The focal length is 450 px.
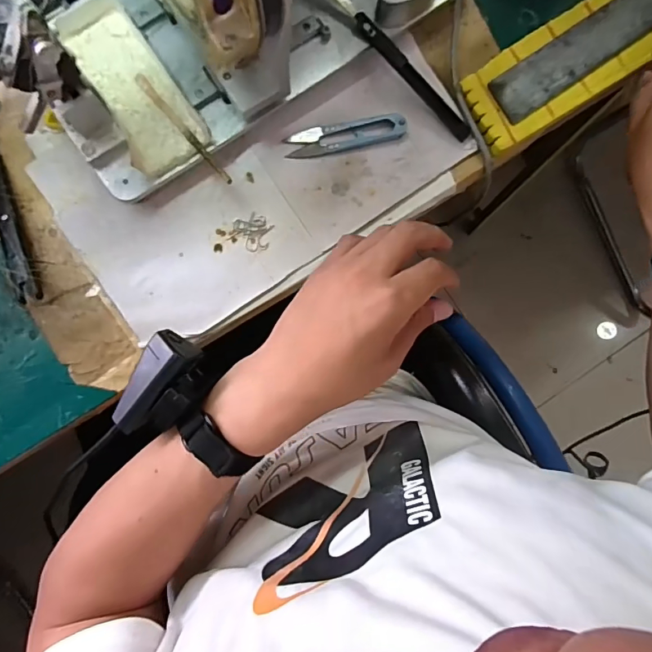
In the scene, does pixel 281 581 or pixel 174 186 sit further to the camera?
pixel 174 186

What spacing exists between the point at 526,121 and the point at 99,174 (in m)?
0.349

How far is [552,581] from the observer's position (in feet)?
0.677

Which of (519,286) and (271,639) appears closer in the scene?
(271,639)

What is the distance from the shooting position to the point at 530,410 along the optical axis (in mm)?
491

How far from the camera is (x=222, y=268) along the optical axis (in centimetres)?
38.1

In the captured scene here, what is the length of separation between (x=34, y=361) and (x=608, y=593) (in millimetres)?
422

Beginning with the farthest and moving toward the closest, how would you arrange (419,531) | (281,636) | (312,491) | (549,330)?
(549,330) > (312,491) > (419,531) > (281,636)

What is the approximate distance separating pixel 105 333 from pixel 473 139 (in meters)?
0.348

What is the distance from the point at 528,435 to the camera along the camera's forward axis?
0.485m

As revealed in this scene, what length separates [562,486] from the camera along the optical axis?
28.7cm

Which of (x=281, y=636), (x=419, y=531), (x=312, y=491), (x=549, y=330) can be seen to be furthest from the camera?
(x=549, y=330)

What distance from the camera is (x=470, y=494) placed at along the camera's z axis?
28.1cm

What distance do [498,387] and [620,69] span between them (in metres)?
0.316

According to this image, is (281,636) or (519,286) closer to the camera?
(281,636)

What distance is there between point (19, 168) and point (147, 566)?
0.329m

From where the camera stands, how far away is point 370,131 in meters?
0.394

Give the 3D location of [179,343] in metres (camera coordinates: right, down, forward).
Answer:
(-0.098, 0.013, 0.304)

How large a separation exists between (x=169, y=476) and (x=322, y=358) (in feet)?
0.437

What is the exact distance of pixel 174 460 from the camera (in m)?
0.300

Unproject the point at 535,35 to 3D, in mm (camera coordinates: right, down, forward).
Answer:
(180, -245, 403)

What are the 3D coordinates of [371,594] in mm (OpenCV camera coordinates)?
(25, 149, 232)

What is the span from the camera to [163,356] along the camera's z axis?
29.1 cm
